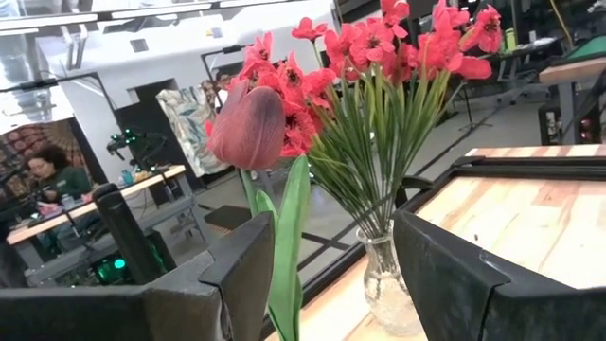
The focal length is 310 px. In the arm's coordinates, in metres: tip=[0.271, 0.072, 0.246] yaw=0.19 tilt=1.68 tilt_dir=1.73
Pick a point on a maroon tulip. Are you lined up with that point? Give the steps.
Maroon tulip: pixel (247, 136)
Spot straight below the gripper: below the picture
Gap right in the picture ~ -0.031 m
Gap up in the picture ~ 0.051 m
Picture right, in the arm's axes = (cos(yaw), sin(yaw)) = (cos(0.19), sin(0.19)) = (0.982, 0.189)
Picture up, in the arm's axes = (-sin(yaw), cos(yaw)) = (-0.189, 0.982)
Move = gap right * picture right + gap up * picture up = -0.031 * (0.982, 0.189) + 0.051 * (-0.189, 0.982) = (-0.040, 0.044) m
Goal = tip + move = (0.271, 0.072) + (-0.040, 0.044) = (0.231, 0.116) m
Distance to move = sqrt((-0.040)**2 + 0.044**2) = 0.059 m
Lined up (within 0.02 m)? 0.059 >= 0.02, so no
